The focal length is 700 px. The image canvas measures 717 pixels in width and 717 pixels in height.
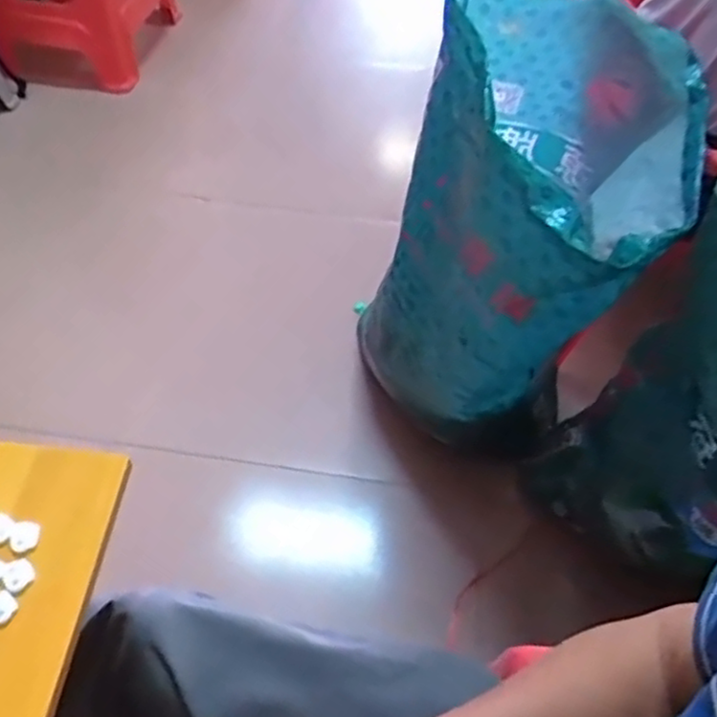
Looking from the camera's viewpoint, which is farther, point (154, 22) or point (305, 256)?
point (154, 22)

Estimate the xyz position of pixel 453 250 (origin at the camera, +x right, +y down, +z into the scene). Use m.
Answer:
(0.108, -0.123, 0.804)

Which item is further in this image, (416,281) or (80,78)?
(80,78)

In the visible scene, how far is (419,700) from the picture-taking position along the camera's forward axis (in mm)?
521

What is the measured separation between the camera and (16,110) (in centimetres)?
161.8

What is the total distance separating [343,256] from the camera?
1.314 m

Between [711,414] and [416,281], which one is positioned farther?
[416,281]

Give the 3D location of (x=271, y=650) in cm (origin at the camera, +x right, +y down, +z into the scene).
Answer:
(-6.9, 23.3, 56.3)

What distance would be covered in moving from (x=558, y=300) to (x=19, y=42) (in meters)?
1.543

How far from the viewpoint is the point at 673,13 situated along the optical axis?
35.11 inches

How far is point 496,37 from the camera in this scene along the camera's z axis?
812 millimetres

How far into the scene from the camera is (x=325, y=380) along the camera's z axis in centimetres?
113.7

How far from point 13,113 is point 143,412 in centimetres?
93.0

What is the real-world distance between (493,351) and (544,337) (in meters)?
0.061

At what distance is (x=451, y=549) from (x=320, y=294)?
51.2 centimetres

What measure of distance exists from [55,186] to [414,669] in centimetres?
153.1

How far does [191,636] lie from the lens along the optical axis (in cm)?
57.8

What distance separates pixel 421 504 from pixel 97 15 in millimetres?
1297

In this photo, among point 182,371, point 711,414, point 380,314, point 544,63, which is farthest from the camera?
point 182,371

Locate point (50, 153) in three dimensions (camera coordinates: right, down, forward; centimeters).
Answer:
(-74.2, -49.3, 168.0)

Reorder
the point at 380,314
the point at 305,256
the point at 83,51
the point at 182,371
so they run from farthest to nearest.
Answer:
the point at 83,51 > the point at 305,256 > the point at 182,371 > the point at 380,314

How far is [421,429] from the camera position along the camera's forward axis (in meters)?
1.132

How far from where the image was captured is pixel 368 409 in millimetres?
1134
